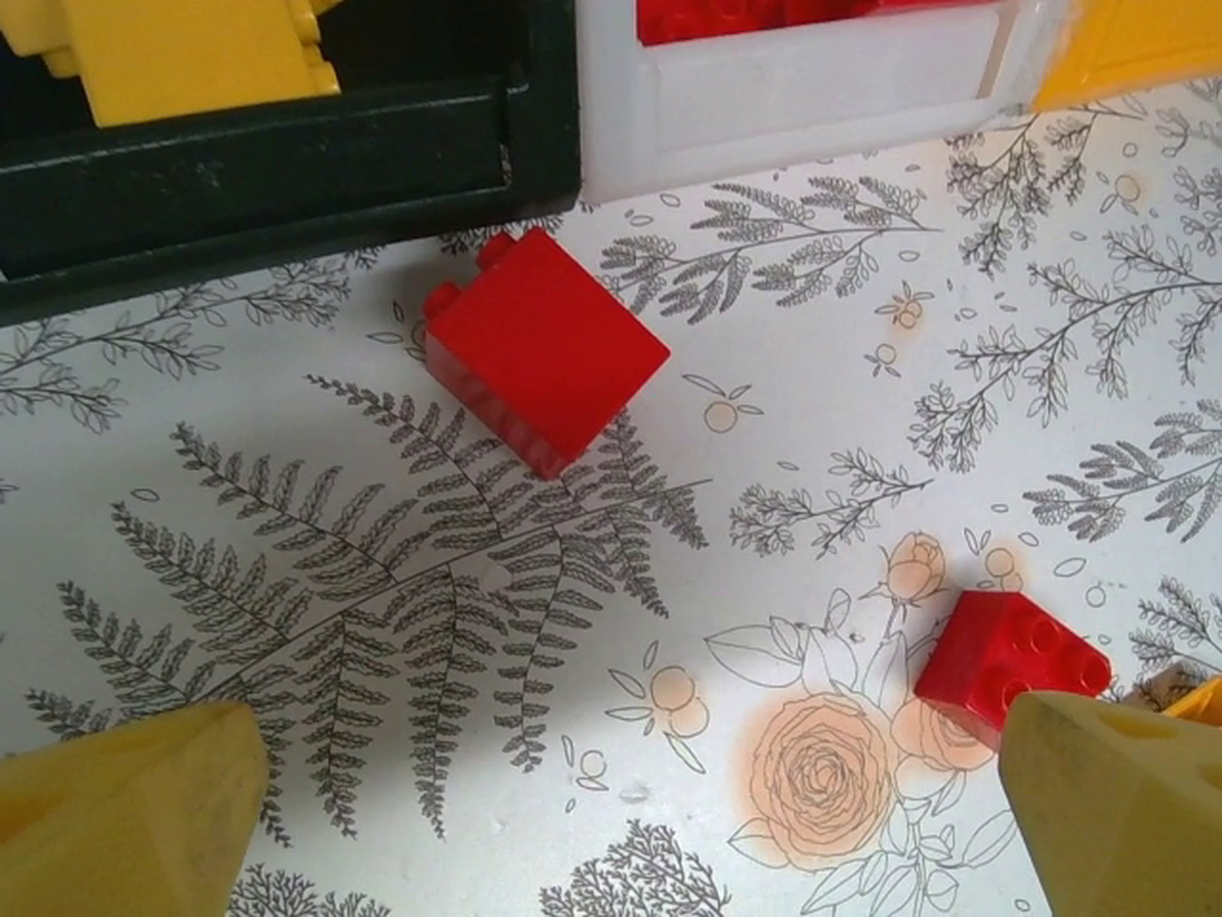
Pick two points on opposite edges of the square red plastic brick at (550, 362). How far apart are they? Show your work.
True span ≈ 3.9 cm
Edge pixels: (467, 283), (611, 420)
Span in pixels = √((611 − 467)² + (420 − 283)²) = 199 px
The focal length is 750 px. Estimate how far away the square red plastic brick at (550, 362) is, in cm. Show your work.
Distance from the camera = focal length × true span / span in pixels = 750 × 3.9 / 199 = 14.7 cm
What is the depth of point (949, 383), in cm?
20.5
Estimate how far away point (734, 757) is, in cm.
17.4
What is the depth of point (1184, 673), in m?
0.208
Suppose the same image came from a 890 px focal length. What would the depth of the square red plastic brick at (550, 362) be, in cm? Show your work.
Distance from the camera = focal length × true span / span in pixels = 890 × 3.9 / 199 = 17.4 cm
